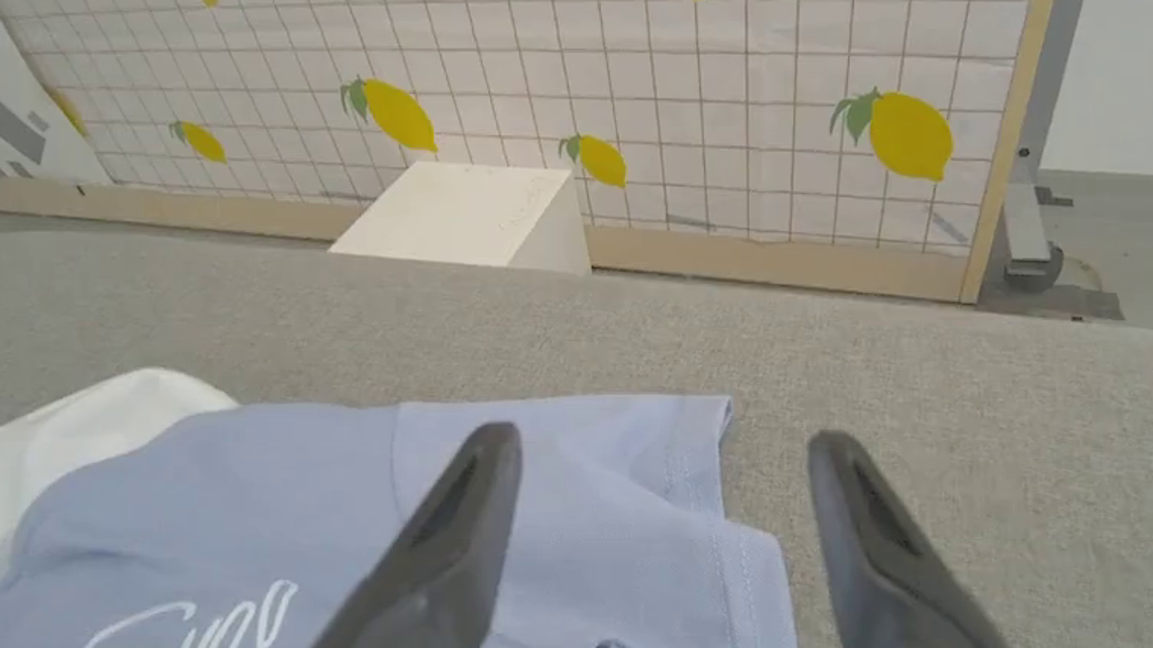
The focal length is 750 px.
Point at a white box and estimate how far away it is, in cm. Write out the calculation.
Position in the image: (483, 216)
Edges: (371, 205), (581, 222)
Size in the image = sqrt((581 - 371)^2 + (222 - 205)^2) = 211 px
Actual size: about 24.9 cm
Depth = focal length * actual size / size in the image = 750 * 24.9 / 211 = 88.5 cm
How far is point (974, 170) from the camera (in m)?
0.75
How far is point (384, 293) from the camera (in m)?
0.38
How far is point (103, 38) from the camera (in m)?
0.96
